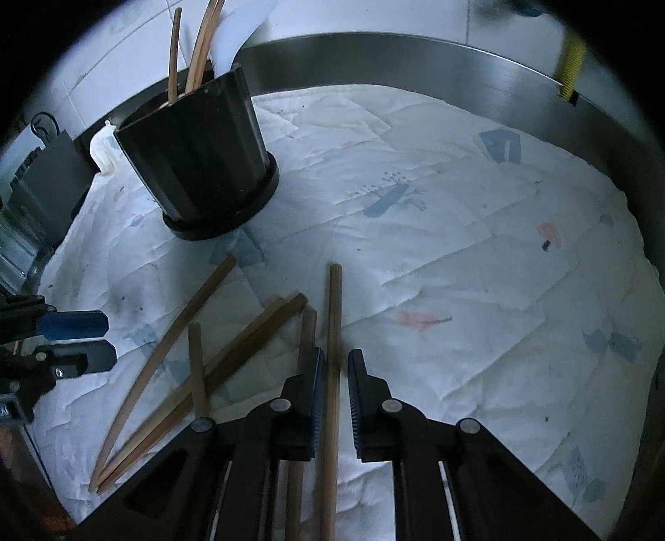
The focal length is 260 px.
What's the range from the camera to the spot at (142, 264)? I need it in metres. A rough figure will do. Digits only.
0.18
Depth reading at the spot at (258, 417)? I need it in metres. A rough figure will do. Digits only.
0.07
Depth estimate for the spot at (299, 340), please. I need it in metres. A rough figure will do. Digits only.
0.14
